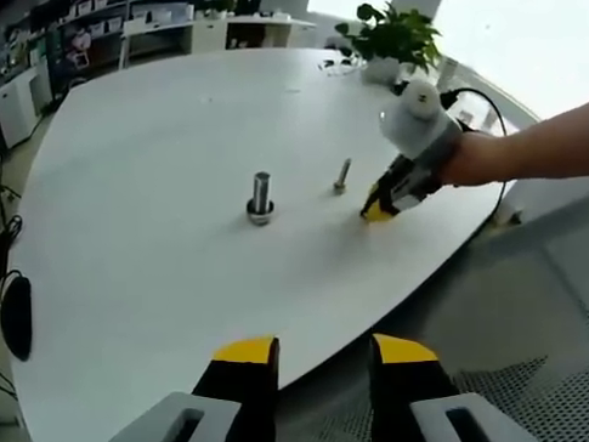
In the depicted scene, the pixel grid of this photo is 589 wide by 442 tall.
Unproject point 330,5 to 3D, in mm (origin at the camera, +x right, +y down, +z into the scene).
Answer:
(488, -3559, 3118)

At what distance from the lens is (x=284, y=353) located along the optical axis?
0.756 ft

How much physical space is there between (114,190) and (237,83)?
0.500 meters

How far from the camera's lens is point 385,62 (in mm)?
842

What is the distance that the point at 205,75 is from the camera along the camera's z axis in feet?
2.312

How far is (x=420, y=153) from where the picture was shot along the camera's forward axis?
0.239m

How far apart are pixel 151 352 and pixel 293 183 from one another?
0.999ft

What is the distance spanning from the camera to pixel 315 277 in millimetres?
293

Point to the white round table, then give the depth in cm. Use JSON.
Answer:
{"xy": [158, 268], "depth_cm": 27.1}

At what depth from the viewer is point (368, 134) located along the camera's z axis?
1.820 ft

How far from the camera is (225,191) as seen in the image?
0.368 m

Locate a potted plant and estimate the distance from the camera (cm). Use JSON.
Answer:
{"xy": [392, 43], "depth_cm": 75.4}

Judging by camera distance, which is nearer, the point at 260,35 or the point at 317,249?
the point at 317,249

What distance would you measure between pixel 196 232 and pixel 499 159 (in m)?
0.366

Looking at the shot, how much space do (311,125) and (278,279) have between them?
37.7 centimetres

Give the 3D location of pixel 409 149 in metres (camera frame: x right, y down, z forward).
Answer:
(0.118, -0.075, 0.242)

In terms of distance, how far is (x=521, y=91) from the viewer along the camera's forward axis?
1.619 meters

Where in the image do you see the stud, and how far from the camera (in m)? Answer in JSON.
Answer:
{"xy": [261, 197], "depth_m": 0.307}

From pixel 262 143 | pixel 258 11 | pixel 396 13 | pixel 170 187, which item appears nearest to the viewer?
pixel 170 187

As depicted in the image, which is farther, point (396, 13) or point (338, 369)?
point (396, 13)
